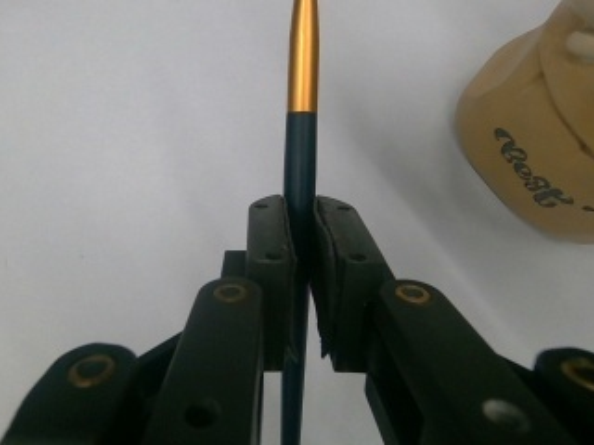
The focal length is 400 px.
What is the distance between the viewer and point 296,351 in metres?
0.093

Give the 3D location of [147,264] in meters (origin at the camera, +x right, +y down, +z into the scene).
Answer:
(-0.066, 0.018, 0.174)

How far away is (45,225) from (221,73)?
10.9 cm

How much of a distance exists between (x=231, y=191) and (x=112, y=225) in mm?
56

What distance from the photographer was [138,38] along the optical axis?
193 mm

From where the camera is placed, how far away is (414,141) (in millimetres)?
181

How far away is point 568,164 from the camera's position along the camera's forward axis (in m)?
0.126

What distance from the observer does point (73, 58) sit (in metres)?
0.192

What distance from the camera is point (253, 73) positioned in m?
0.188

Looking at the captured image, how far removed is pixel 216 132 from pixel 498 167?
4.62 inches

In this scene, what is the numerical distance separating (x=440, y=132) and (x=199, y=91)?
0.365 ft

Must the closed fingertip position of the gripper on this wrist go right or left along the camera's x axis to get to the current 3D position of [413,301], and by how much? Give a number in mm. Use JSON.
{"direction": "right", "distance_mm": 19}

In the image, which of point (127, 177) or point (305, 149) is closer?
point (305, 149)

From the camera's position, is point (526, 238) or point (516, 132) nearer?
point (516, 132)

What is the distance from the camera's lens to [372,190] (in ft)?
0.583

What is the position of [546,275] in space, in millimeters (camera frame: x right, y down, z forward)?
(100, 21, 170)

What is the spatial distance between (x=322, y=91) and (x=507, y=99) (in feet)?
0.256

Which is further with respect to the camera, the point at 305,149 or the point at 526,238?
the point at 526,238

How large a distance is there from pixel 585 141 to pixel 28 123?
22.3cm

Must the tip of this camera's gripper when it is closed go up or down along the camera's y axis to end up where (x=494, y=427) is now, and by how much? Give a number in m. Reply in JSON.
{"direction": "down", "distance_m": 0.016}

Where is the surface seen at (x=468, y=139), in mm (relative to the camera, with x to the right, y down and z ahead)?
(68, -33, 165)

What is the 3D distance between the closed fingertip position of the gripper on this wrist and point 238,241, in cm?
6.7

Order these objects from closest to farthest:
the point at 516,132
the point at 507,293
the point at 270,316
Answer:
the point at 270,316
the point at 516,132
the point at 507,293

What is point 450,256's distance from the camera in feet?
0.565

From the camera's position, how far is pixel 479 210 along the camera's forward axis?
0.575 feet

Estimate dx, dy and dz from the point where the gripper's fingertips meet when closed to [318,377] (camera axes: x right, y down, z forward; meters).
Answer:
(0.008, 0.057, 0.052)

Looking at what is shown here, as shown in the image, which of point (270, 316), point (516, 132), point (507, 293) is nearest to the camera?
point (270, 316)
